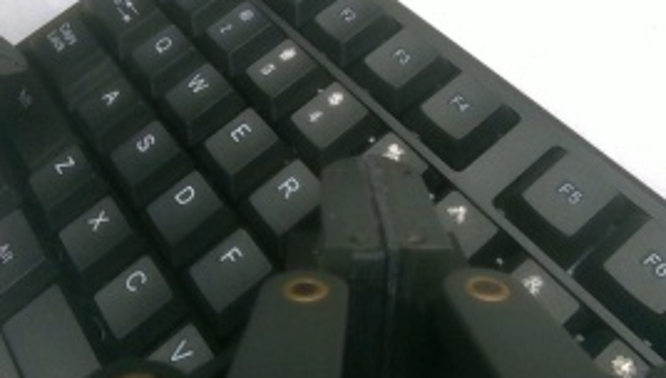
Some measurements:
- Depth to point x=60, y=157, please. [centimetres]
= 12.9
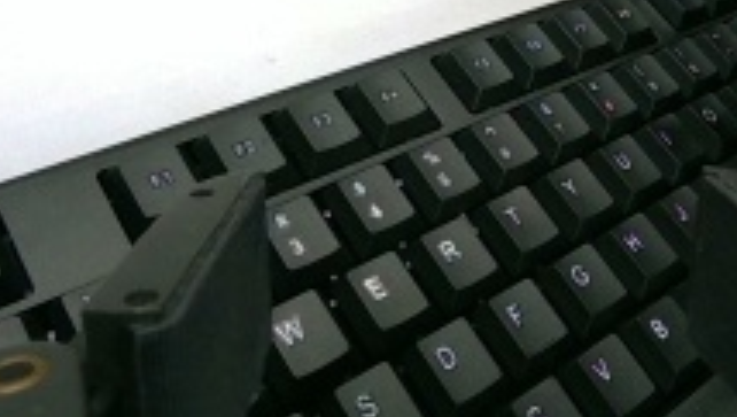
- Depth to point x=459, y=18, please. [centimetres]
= 23.0
